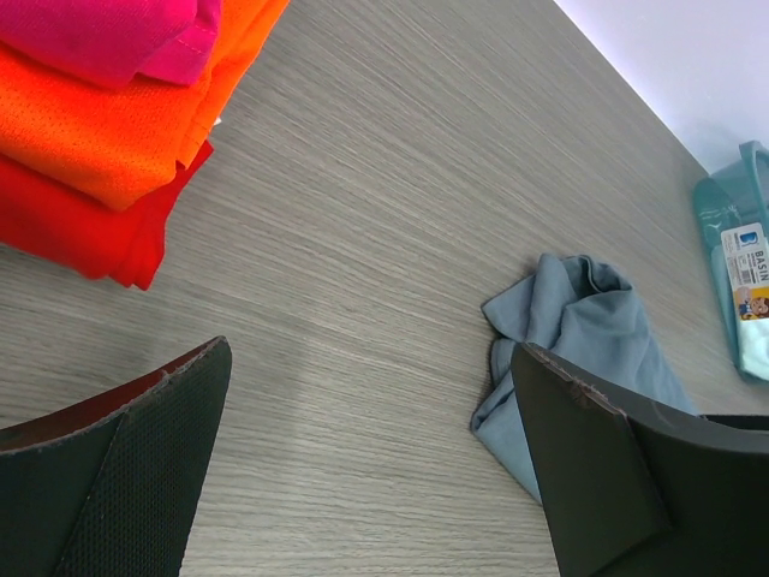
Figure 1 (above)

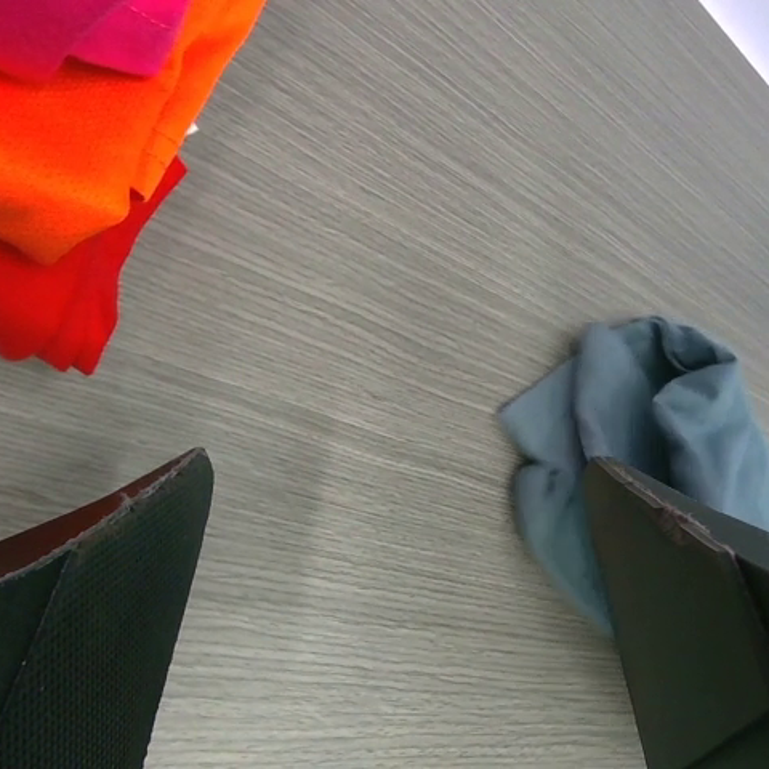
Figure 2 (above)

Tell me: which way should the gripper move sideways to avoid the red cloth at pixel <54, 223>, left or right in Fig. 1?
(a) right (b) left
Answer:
(a)
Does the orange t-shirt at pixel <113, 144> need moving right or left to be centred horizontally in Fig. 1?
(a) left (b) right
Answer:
(b)
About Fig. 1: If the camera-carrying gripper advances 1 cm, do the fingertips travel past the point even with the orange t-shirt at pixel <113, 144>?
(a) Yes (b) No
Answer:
(b)
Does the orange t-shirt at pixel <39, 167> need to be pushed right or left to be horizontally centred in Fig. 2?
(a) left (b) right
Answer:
(b)
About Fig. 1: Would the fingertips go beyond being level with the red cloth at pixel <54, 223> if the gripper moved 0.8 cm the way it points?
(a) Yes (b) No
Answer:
(b)
